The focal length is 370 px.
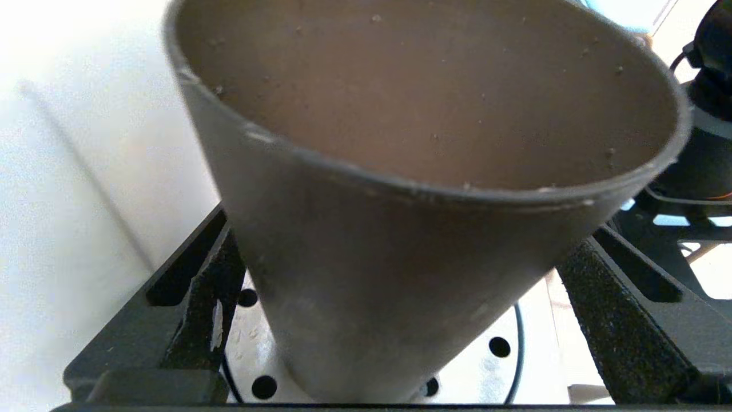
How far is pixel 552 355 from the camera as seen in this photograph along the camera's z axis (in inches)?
7.47

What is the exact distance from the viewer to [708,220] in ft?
1.073

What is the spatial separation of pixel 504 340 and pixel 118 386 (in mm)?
176

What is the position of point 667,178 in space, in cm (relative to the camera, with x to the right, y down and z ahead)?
(26.8, -2.7, 32.8)

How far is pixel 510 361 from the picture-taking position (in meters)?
0.184

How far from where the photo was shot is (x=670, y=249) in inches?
12.24

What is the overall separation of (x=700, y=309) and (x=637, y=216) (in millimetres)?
320

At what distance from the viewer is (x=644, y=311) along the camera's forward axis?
0.074 meters

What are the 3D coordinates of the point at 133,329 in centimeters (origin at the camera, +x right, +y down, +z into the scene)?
(-4.5, 2.3, 7.0)

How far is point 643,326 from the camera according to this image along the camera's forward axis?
0.073 m

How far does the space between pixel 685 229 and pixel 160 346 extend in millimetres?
408

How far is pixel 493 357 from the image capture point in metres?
0.184

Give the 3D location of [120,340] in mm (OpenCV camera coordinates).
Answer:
(-46, 24, 69)

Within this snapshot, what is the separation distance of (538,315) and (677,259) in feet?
0.632

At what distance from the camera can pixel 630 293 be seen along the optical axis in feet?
0.256

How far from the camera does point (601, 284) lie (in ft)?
0.286

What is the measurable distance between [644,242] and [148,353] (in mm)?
376
